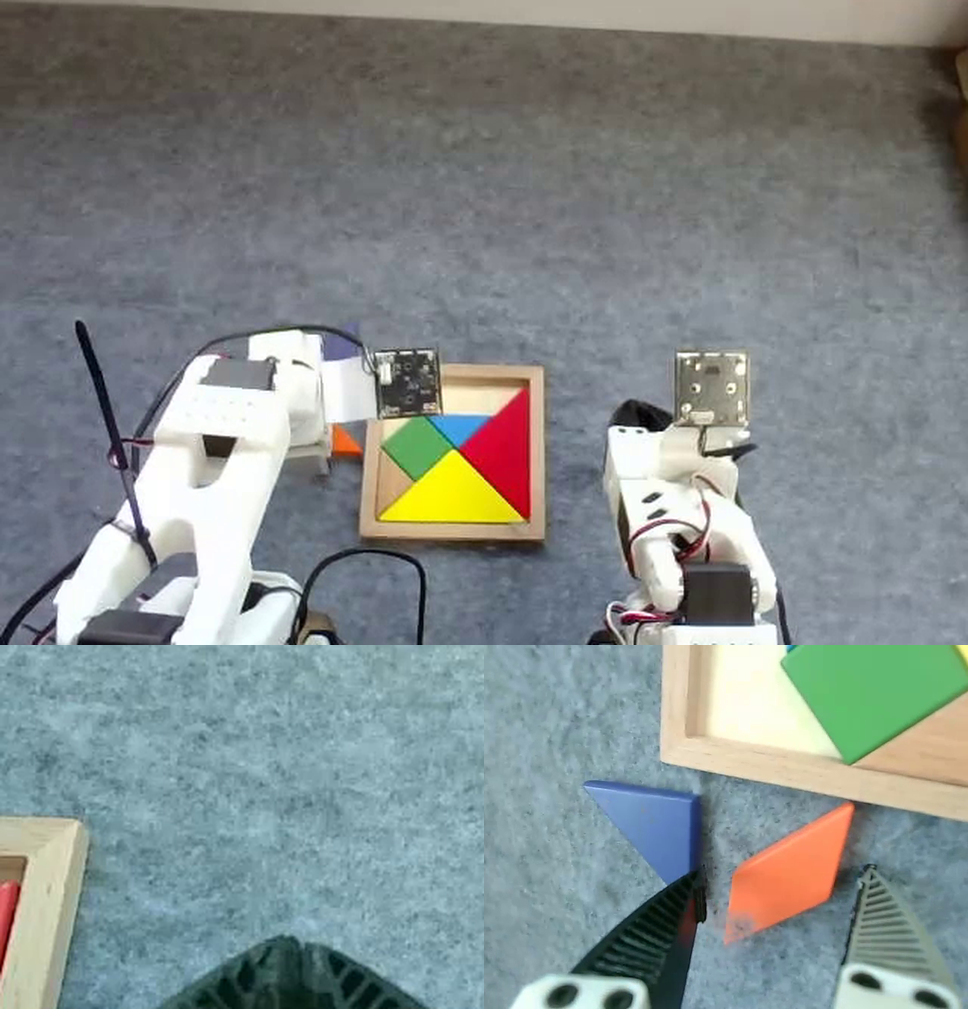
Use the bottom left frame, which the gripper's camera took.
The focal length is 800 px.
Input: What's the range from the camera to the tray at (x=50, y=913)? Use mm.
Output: 174
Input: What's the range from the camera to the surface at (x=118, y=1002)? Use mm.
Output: 173
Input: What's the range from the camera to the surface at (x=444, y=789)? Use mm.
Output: 182
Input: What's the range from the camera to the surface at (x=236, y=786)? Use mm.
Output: 190
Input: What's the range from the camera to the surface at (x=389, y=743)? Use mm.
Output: 189
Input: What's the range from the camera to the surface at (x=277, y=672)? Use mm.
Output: 202
